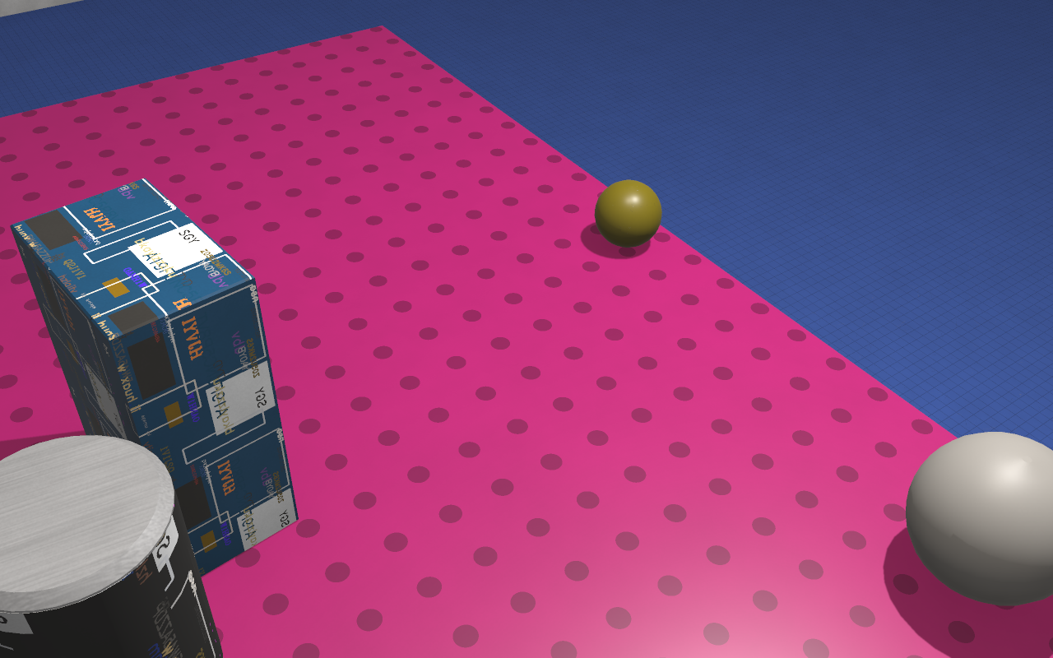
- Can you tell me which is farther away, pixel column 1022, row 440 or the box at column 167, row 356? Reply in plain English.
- It would be pixel column 1022, row 440.
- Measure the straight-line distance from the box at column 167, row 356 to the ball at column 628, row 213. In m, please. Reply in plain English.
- ~0.326 metres
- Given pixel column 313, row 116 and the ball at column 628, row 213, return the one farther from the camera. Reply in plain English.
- The farther one is pixel column 313, row 116.
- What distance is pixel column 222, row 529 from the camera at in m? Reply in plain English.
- Pixel column 222, row 529 sits about 0.433 metres away.
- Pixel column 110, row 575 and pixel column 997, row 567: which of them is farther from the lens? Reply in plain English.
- I think pixel column 997, row 567.
